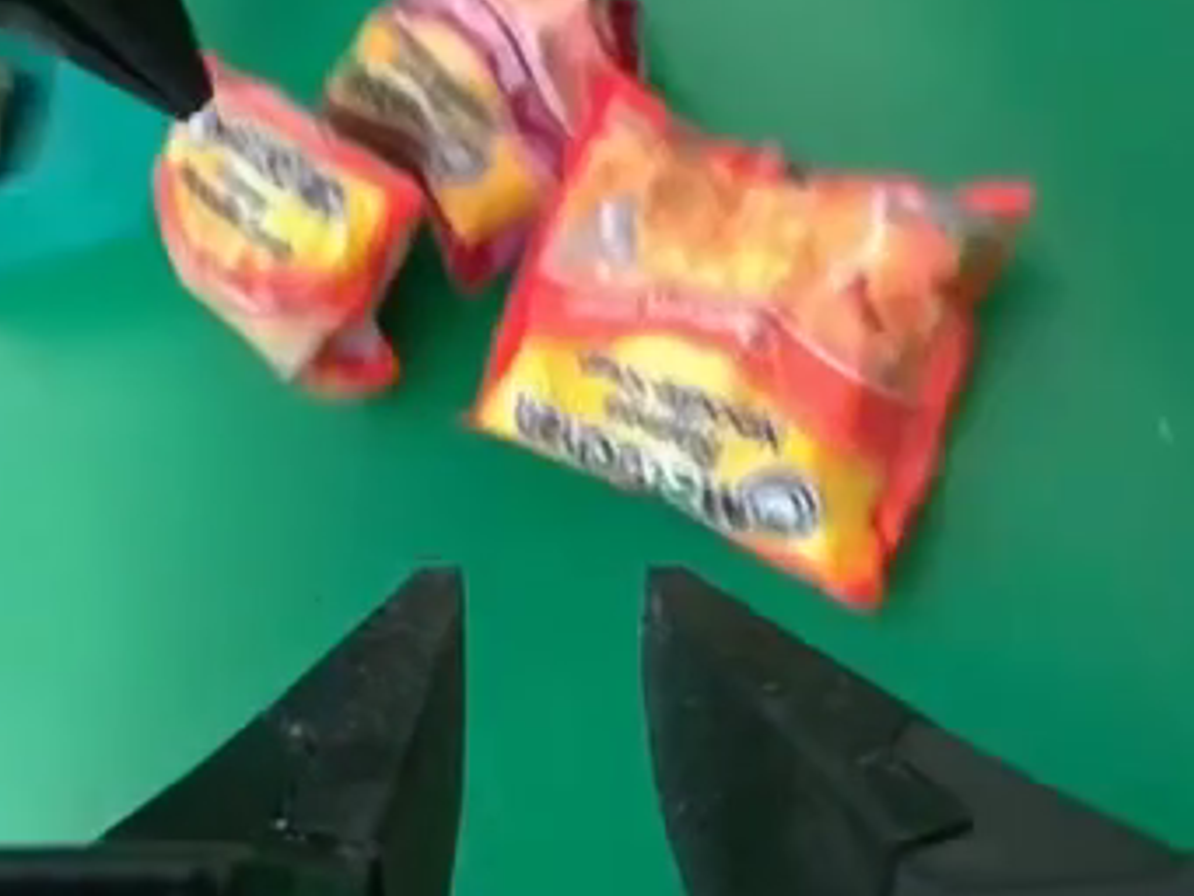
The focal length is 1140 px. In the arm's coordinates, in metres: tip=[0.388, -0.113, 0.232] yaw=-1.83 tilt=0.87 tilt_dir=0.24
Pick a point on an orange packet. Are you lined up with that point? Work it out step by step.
Orange packet: at (281, 208)
Where the gripper would land if lowered vertically: (929, 776)
Error right in the image: about -0.167 m
Error up in the image: about 0.185 m
Image right, in the arm's axes = (cos(yaw), sin(yaw)) = (cos(-1.83), sin(-1.83)) = (-0.256, -0.967)
Image up, in the arm's axes = (-sin(yaw), cos(yaw)) = (0.967, -0.256)
Move = error right * image right + error up * image up = -0.167 * (-0.256, -0.967) + 0.185 * (0.967, -0.256) = (0.222, 0.114) m
Goal = tip + move = (0.388, -0.113) + (0.222, 0.114) = (0.610, 0.001) m
Length of the move = sqrt(0.222^2 + 0.114^2) = 0.250 m
Lined up (within 0.02 m)? 0.250 >= 0.02, so no
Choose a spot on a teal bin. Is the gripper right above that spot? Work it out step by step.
Teal bin: at (64, 197)
Where the gripper would land if lowered vertically: (929, 776)
Error right in the image: about -0.304 m
Error up in the image: about 0.246 m
Image right, in the arm's axes = (cos(yaw), sin(yaw)) = (cos(-1.83), sin(-1.83)) = (-0.256, -0.967)
Image up, in the arm's axes = (-sin(yaw), cos(yaw)) = (0.967, -0.256)
Move = error right * image right + error up * image up = -0.304 * (-0.256, -0.967) + 0.246 * (0.967, -0.256) = (0.316, 0.231) m
Goal = tip + move = (0.388, -0.113) + (0.316, 0.231) = (0.704, 0.118) m
Length of the move = sqrt(0.316^2 + 0.231^2) = 0.391 m
Lined up (within 0.02 m)? 0.391 >= 0.02, so no
